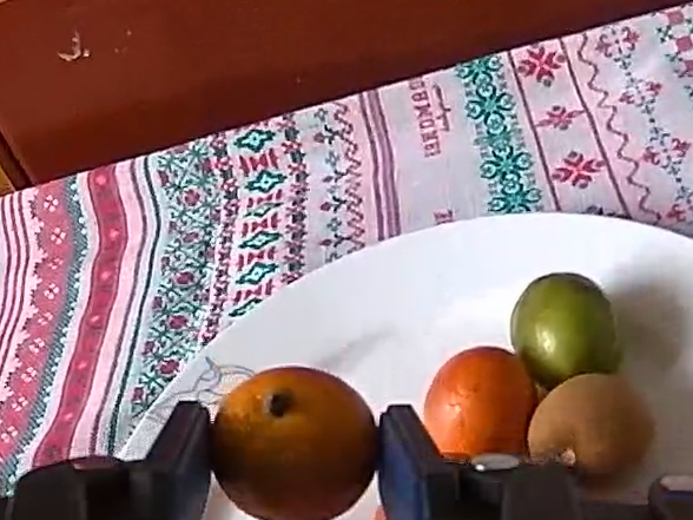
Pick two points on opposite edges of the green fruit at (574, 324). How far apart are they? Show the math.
Real span ≈ 2.7 cm
Opposite edges: (512, 340), (615, 315)
Span in pixels = sqrt((615 - 512)^2 + (340 - 315)^2) = 106 px
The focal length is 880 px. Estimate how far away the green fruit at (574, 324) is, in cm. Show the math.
Distance = focal length * real span / span in pixels = 880 * 2.7 / 106 = 22.4 cm
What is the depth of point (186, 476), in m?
0.11
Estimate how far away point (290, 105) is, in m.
0.37
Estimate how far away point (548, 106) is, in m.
0.33
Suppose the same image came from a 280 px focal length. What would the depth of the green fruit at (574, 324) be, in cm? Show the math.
Distance = focal length * real span / span in pixels = 280 * 2.7 / 106 = 7.1 cm
